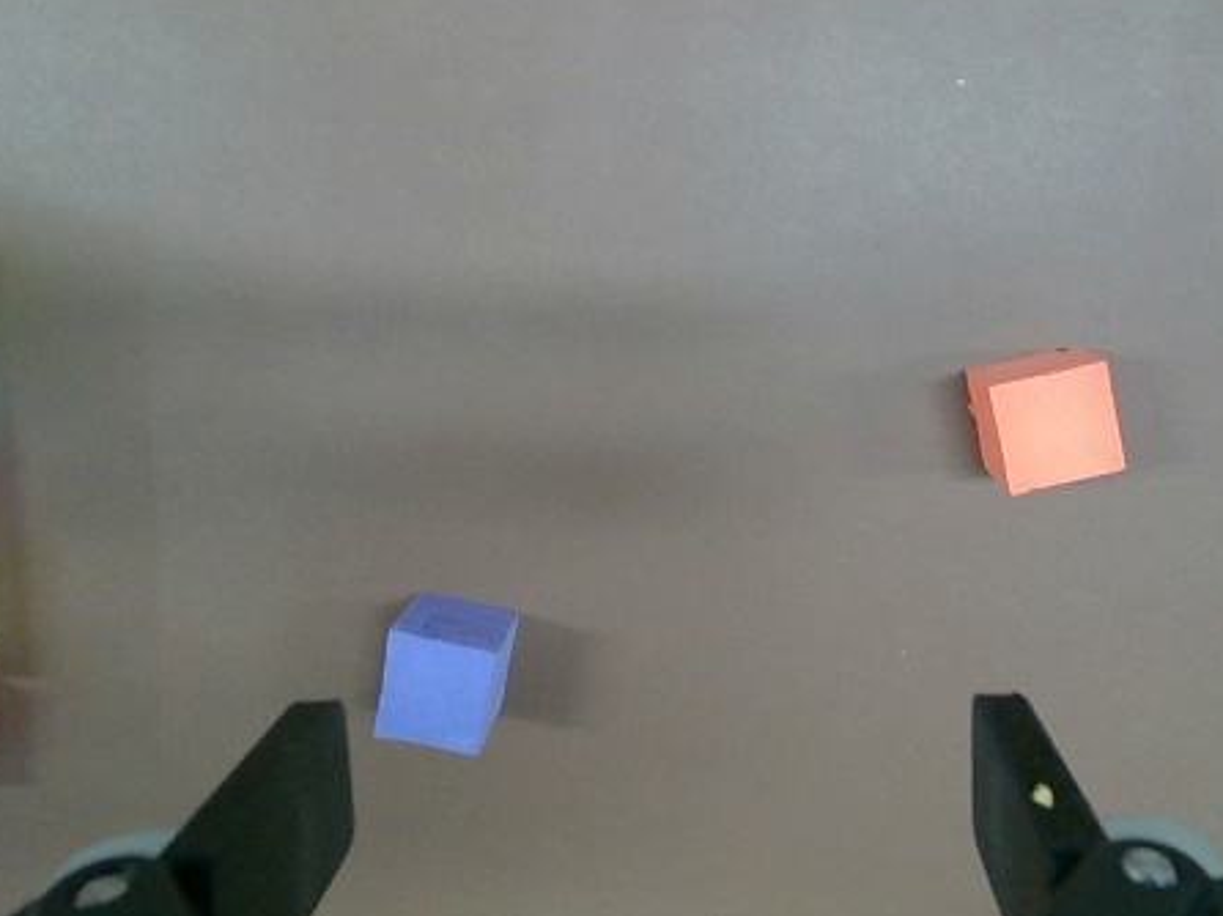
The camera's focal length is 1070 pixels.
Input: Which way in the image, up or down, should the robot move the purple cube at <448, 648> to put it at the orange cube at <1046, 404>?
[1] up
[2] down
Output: [1] up
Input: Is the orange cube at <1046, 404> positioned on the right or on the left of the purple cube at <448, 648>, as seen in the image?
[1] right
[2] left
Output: [1] right
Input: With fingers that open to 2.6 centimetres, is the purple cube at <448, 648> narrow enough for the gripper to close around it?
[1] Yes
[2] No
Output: [2] No
